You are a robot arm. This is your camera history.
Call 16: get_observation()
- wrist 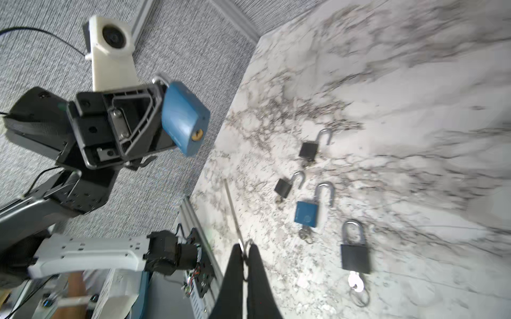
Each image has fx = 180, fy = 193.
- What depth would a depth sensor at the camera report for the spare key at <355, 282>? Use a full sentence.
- Measured from the camera, the spare key at <355, 282> is 224 mm away.
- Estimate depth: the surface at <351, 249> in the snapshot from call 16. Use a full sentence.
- The distance from the camera to the surface at <351, 249> in the snapshot from call 16 comes out to 229 mm.
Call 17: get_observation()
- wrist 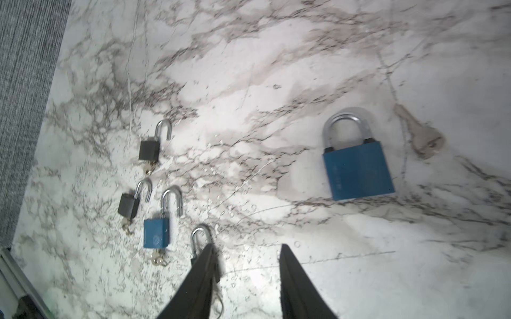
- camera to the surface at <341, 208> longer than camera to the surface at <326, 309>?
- yes
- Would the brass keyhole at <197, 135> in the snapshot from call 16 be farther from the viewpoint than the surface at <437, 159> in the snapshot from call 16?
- no
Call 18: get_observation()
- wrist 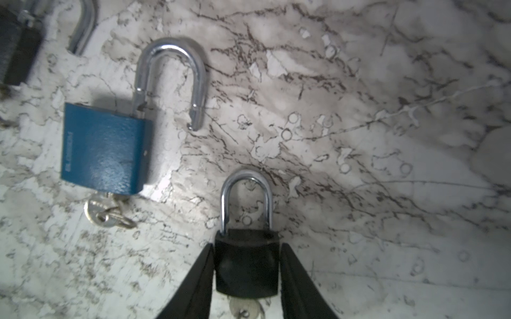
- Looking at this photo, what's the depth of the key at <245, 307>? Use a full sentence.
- The camera sees the key at <245, 307> at a depth of 98 mm.
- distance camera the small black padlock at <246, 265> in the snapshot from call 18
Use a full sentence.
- The distance between the lens and the small black padlock at <246, 265> in the snapshot from call 18 is 83 mm.
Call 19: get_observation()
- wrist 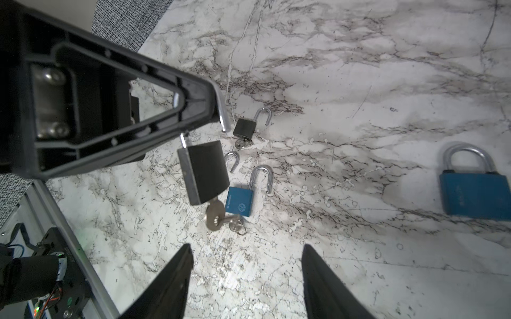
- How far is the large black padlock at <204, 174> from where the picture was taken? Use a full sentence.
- From where the picture was taken, the large black padlock at <204, 174> is about 92 mm away.
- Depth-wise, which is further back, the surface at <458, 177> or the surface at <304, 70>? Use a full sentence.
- From the camera's viewpoint, the farther of the surface at <458, 177> and the surface at <304, 70> is the surface at <304, 70>.
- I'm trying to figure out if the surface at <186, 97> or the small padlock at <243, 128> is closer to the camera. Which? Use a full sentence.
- Out of the surface at <186, 97> and the small padlock at <243, 128>, closest to the camera is the surface at <186, 97>.
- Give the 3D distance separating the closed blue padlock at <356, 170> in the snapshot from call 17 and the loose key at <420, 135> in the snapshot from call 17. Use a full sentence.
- The loose key at <420, 135> in the snapshot from call 17 lies at a distance from the closed blue padlock at <356, 170> in the snapshot from call 17 of about 56 mm.
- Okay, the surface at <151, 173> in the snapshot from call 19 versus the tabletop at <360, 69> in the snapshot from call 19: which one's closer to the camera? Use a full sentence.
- Looking at the surface at <151, 173> in the snapshot from call 19 and the tabletop at <360, 69> in the snapshot from call 19, what sits nearer the lens is the tabletop at <360, 69> in the snapshot from call 19.
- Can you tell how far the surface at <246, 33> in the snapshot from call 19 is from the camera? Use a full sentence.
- The distance from the camera to the surface at <246, 33> in the snapshot from call 19 comes out to 389 mm.
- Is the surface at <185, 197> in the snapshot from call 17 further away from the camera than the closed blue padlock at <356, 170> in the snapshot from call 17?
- yes
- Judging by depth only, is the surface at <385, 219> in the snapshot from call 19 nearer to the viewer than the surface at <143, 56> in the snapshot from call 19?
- no
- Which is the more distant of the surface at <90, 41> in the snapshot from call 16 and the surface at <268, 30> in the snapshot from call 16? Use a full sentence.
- Comparing how far the surface at <90, 41> in the snapshot from call 16 and the surface at <268, 30> in the snapshot from call 16 are from the camera, the farther is the surface at <268, 30> in the snapshot from call 16.
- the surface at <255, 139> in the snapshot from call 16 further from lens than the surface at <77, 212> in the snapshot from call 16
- yes
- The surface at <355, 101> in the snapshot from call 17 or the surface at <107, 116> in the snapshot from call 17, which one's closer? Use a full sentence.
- When the surface at <107, 116> in the snapshot from call 17 and the surface at <355, 101> in the snapshot from call 17 are compared by distance to the camera, the closer is the surface at <355, 101> in the snapshot from call 17.
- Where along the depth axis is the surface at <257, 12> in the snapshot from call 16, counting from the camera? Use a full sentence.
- Relative to the camera, the surface at <257, 12> in the snapshot from call 16 sits at a depth of 691 mm.
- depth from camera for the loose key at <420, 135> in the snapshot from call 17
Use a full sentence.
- Seen from the camera, the loose key at <420, 135> in the snapshot from call 17 lies at a depth of 141 mm.
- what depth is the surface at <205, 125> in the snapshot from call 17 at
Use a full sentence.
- The surface at <205, 125> in the snapshot from call 17 lies at roughly 237 mm from the camera.
